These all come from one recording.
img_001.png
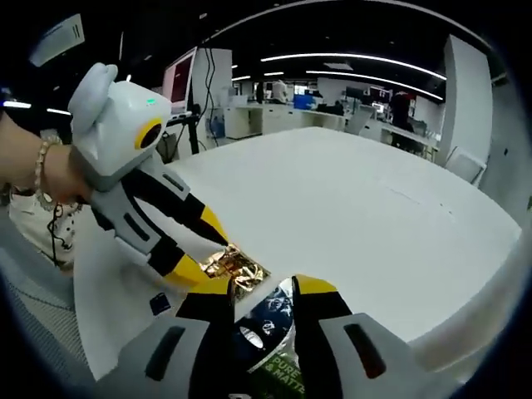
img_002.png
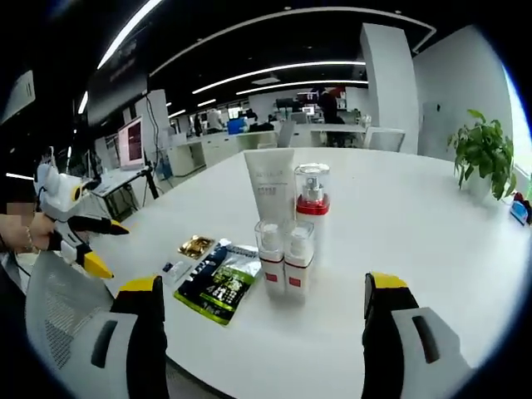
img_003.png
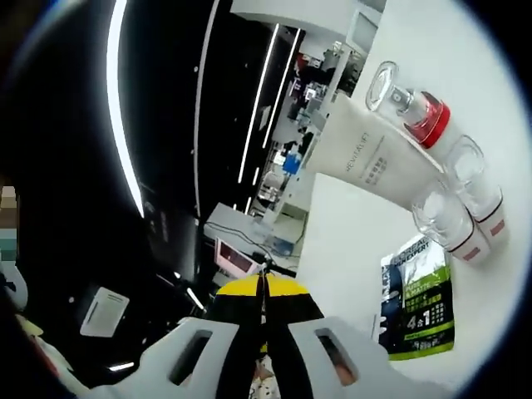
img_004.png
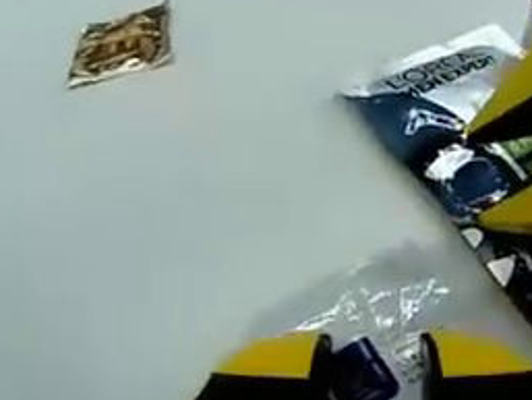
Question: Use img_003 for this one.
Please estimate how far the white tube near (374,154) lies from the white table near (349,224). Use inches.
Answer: approx 13.9 inches

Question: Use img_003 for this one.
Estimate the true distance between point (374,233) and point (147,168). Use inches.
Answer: Close to 113.9 inches.

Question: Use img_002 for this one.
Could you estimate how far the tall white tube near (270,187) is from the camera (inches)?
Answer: I'd estimate 8.2 inches.

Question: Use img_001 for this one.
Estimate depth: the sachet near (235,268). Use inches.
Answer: Depth: 7.0 inches.

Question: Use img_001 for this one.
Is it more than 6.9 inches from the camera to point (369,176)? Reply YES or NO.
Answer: YES

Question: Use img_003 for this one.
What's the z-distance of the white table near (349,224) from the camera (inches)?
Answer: It's about 16.1 inches away.

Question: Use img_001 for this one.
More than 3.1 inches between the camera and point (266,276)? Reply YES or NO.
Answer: YES

